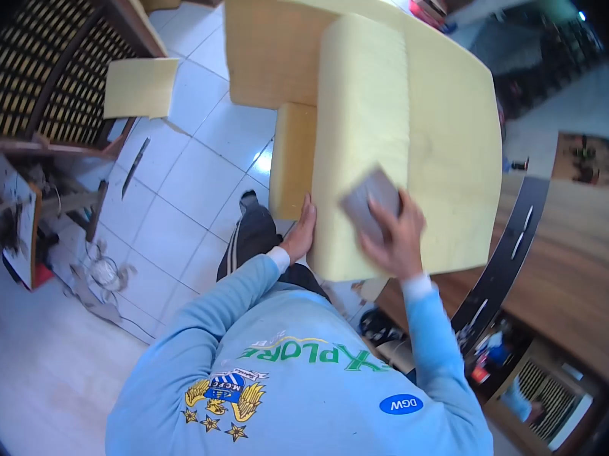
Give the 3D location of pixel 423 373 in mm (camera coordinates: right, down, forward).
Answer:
(232, 277, 343)

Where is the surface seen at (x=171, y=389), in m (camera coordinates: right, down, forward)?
(-0.127, 0.154, 0.158)

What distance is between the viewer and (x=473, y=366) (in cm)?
76.1

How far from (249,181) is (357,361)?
3.878 feet

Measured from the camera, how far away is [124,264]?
1.187 m

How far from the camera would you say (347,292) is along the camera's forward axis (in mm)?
1526

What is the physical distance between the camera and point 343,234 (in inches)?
17.69

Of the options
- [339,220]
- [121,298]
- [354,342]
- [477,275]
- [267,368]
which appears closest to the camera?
[267,368]

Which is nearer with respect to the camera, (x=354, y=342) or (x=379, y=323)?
(x=354, y=342)

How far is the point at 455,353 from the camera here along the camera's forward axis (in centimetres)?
33.0

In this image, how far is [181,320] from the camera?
30.4 centimetres

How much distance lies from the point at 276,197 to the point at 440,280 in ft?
3.020

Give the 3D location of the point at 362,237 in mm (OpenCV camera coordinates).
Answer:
(110, 17, 433)

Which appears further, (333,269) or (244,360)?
(333,269)

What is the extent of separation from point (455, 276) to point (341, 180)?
0.917 meters

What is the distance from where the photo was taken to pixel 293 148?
3.705ft

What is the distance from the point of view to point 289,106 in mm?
1083

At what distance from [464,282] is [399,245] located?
86.1cm

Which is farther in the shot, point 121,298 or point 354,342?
point 121,298

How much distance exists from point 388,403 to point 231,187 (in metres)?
1.282

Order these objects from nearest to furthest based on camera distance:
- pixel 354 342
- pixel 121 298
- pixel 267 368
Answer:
pixel 267 368
pixel 354 342
pixel 121 298

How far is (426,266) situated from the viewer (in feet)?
1.774

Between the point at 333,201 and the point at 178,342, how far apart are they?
1.193 feet
